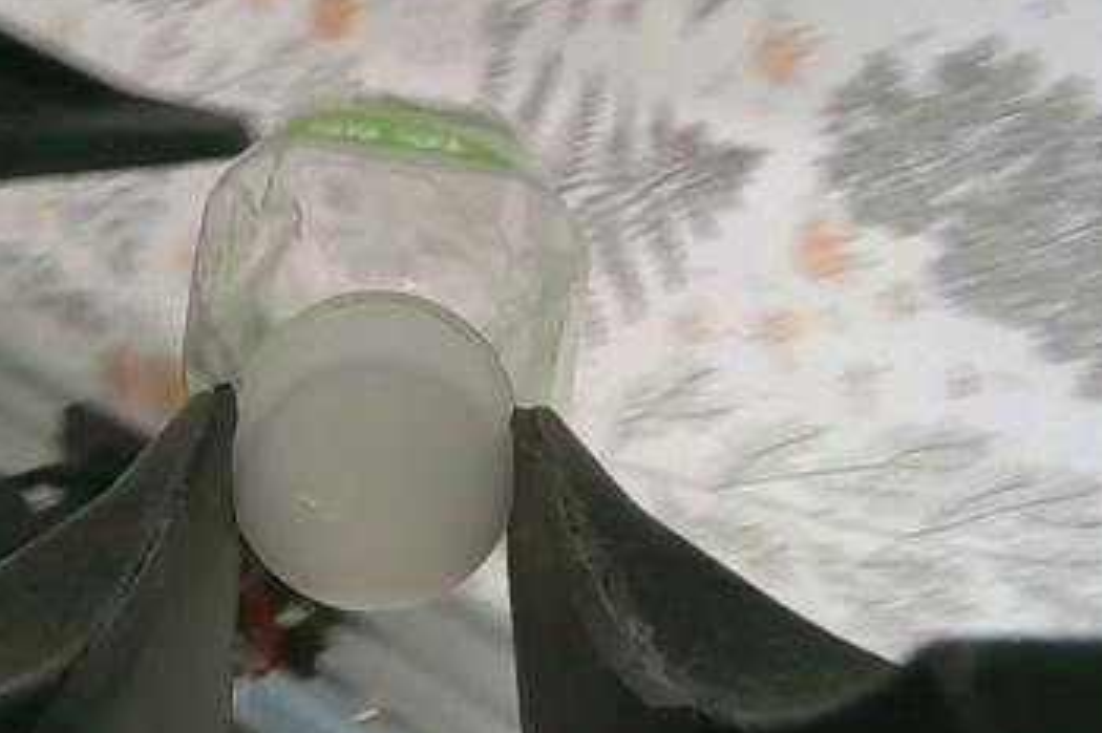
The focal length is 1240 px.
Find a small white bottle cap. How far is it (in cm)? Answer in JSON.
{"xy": [373, 404], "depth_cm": 13.3}
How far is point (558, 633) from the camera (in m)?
0.103
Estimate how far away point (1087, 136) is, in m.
0.306
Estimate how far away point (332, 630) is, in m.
0.541
